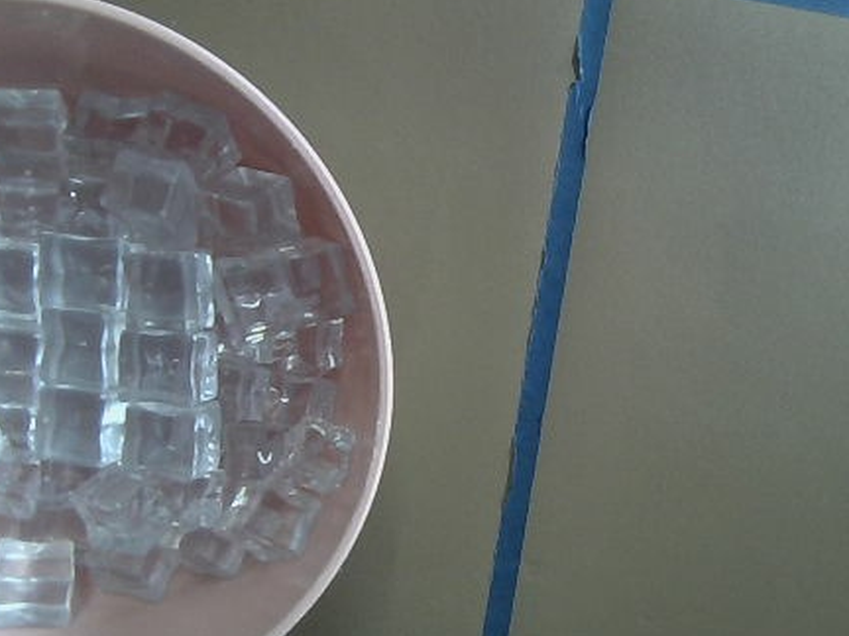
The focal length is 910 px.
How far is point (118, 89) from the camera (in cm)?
27.9
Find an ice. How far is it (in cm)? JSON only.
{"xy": [26, 591], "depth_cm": 29.1}
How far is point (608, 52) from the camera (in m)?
0.331
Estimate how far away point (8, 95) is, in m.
0.278
